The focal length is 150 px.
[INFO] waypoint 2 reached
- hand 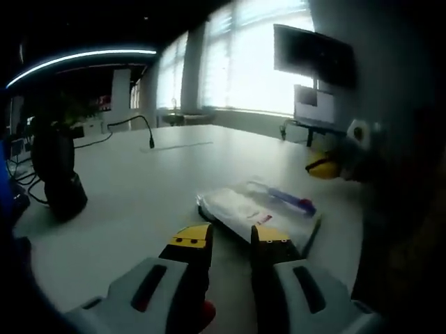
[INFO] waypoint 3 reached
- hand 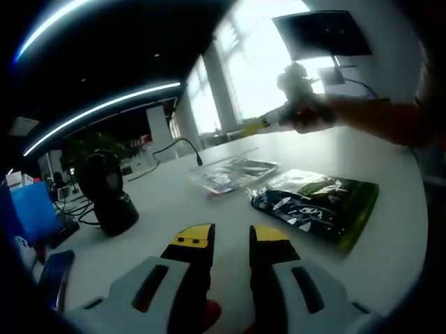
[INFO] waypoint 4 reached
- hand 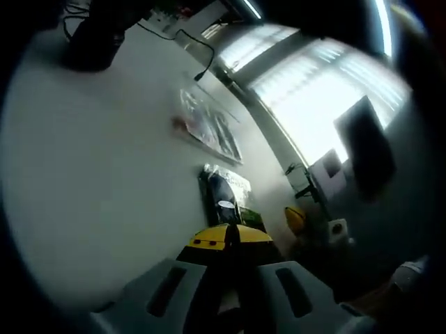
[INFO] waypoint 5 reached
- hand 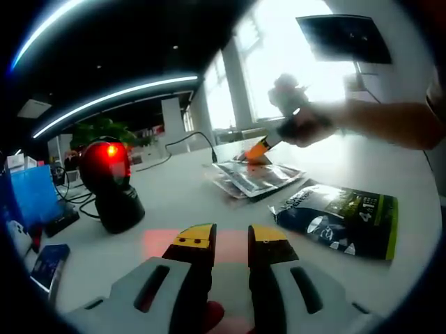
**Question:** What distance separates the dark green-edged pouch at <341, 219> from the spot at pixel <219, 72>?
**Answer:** around 355.1 cm

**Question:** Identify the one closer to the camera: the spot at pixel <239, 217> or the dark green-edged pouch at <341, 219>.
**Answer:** the dark green-edged pouch at <341, 219>

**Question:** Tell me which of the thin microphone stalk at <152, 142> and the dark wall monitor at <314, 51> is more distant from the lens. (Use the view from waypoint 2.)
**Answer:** the dark wall monitor

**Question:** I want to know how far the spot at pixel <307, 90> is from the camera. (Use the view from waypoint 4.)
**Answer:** around 143.8 cm

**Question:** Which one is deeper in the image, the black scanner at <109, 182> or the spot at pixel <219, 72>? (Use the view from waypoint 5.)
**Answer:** the spot at pixel <219, 72>

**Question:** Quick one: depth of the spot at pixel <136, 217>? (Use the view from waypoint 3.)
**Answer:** around 20.9 cm

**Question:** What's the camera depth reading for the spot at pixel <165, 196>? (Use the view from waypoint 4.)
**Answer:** around 11.8 cm

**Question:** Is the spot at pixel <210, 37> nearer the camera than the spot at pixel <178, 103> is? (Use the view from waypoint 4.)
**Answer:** no

